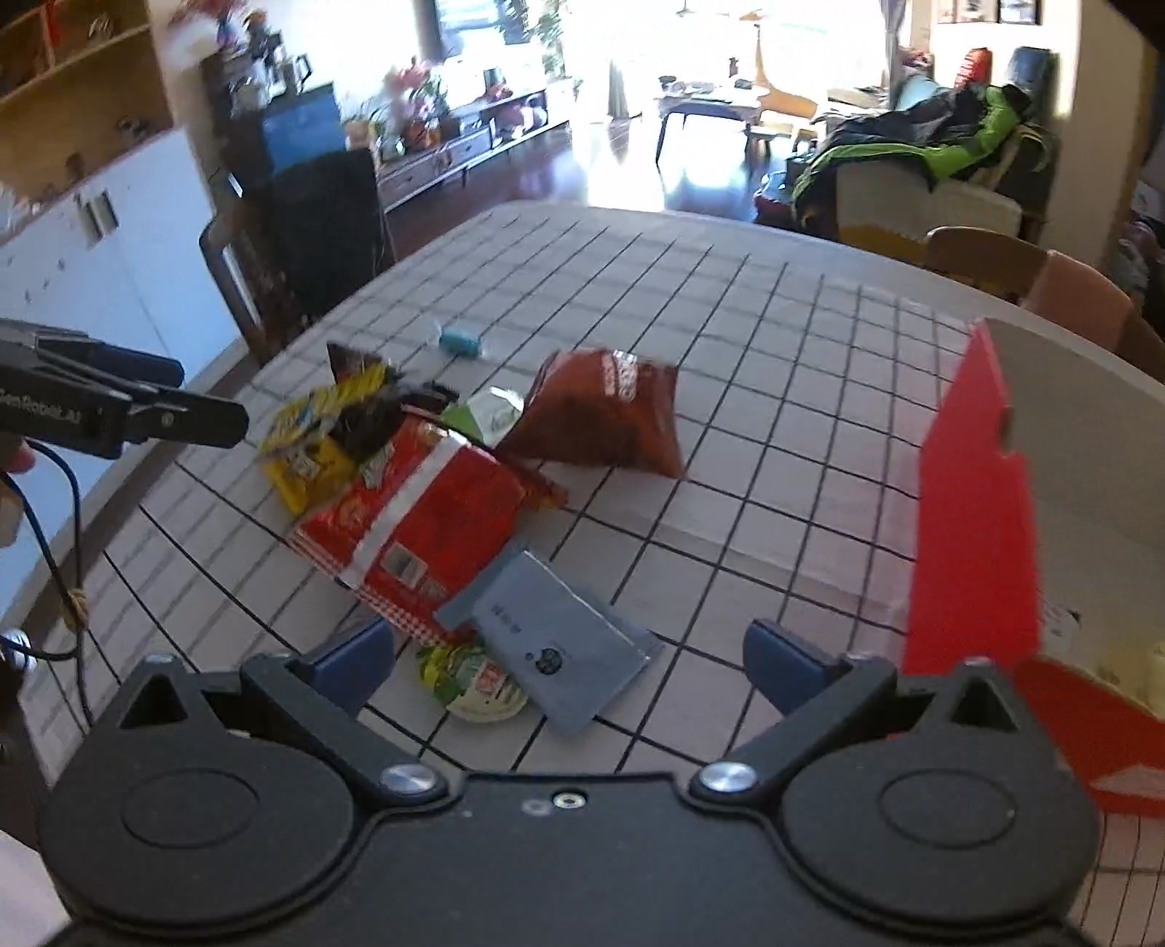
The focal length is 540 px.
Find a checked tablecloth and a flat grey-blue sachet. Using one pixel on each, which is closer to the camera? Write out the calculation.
Checked tablecloth: pixel (765, 379), depth ≈ 35.1 cm
Flat grey-blue sachet: pixel (561, 642), depth ≈ 22.5 cm
Comparison: 22.5 < 35.1
Closer: flat grey-blue sachet
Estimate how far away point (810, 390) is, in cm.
34.3
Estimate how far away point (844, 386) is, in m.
0.34
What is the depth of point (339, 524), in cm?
24.4
